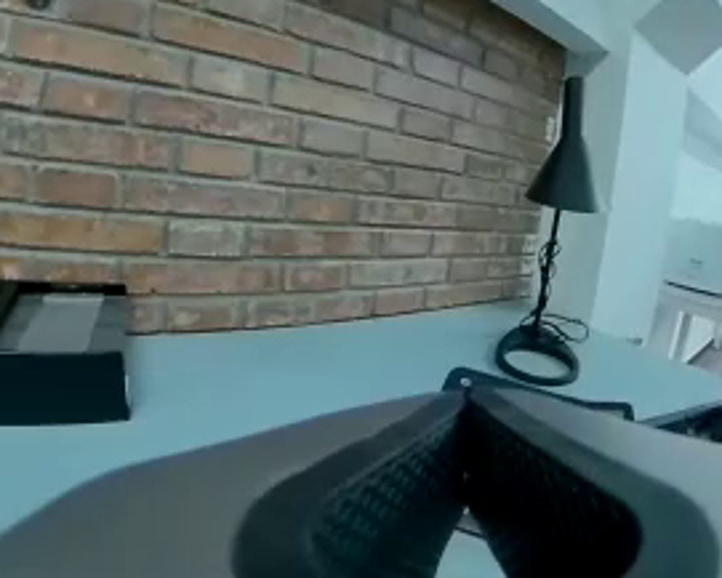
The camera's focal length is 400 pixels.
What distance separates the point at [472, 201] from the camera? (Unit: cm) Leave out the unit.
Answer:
81
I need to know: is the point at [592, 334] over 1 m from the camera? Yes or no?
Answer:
No.
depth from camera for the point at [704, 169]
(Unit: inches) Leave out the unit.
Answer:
61
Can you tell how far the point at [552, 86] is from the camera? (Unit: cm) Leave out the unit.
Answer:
82
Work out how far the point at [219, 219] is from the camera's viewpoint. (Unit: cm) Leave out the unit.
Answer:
59
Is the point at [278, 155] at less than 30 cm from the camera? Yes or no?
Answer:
No.
